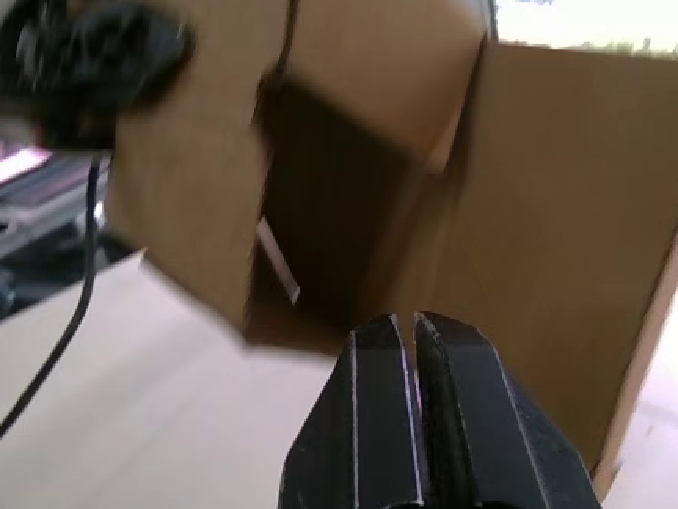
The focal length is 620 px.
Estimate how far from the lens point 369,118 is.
Approximately 148 mm.
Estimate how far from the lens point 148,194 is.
Approximately 189 mm.
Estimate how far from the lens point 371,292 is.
Approximately 192 mm.
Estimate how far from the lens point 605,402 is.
Approximately 112 mm.
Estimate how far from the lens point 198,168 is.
Approximately 164 mm.
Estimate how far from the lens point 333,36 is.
Approximately 137 mm.
